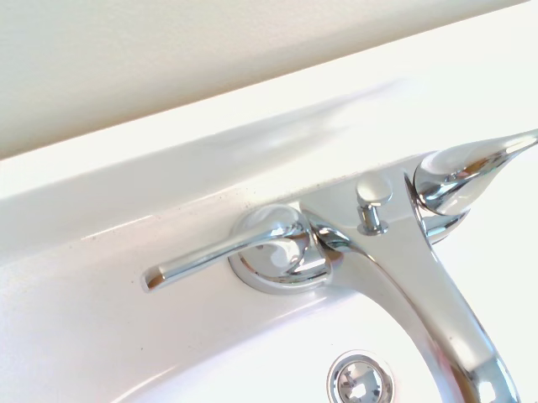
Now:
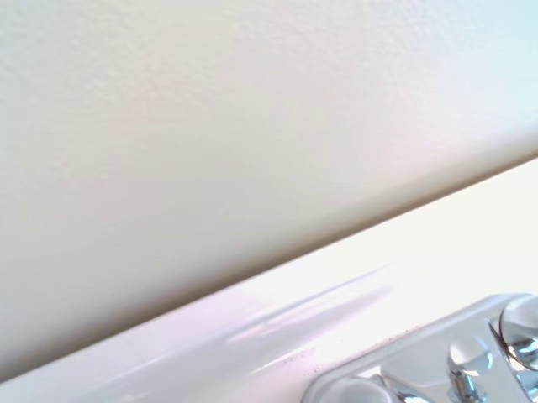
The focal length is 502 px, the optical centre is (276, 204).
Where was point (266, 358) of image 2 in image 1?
[202, 191]
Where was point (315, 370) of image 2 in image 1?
[247, 206]
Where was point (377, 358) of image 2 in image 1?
[301, 195]
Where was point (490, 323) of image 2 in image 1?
[406, 174]
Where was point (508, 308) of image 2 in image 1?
[424, 160]
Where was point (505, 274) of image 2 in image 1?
[432, 136]
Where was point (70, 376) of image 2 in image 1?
[14, 175]
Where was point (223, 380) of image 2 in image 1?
[162, 206]
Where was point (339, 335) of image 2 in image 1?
[271, 177]
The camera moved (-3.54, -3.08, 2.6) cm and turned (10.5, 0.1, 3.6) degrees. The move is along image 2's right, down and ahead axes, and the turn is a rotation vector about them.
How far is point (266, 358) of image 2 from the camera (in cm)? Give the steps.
Same point in image 1: (202, 191)
Lens distortion: small
Corrected for the turn = (202, 191) rotated by (-10.5, -0.1, -3.6) degrees = (202, 288)
Shift in y = 288 − 358 = -70 px
Pixels from centre = 288 − 204 = 84 px
Depth = (focal length × move down − pixels from centre × move ahead) / shift = (502 × (-3.08) − 84 × 2.6) / (-70) = (-1546.16 − 218.4) / (-70) = -1764.56 / (-70) = 25.2 cm
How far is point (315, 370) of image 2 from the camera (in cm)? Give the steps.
Same point in image 1: (247, 206)
Lens distortion: small
Corrected for the turn = (247, 206) rotated by (-10.5, -0.1, -3.6) degrees = (249, 301)
Shift in y = 301 − 370 = -69 px
Pixels from centre = 301 − 204 = 97 px
Depth = (focal length × move down − pixels from centre × move ahead) / shift = (502 × (-3.08) − 97 × 2.6) / (-69) = (-1546.16 − 252.2) / (-69) = -1798.36 / (-69) = 26.1 cm
